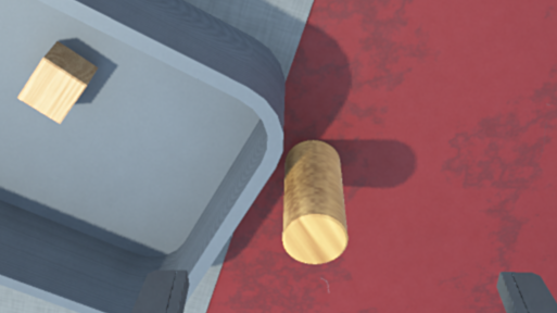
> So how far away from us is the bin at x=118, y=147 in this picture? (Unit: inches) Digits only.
14.0
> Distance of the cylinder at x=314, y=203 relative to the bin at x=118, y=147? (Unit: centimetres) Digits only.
12.3
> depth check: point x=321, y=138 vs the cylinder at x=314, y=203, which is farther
point x=321, y=138
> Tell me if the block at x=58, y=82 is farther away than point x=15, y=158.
no
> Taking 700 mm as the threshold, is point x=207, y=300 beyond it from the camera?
no
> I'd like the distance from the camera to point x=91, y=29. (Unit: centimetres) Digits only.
31.8
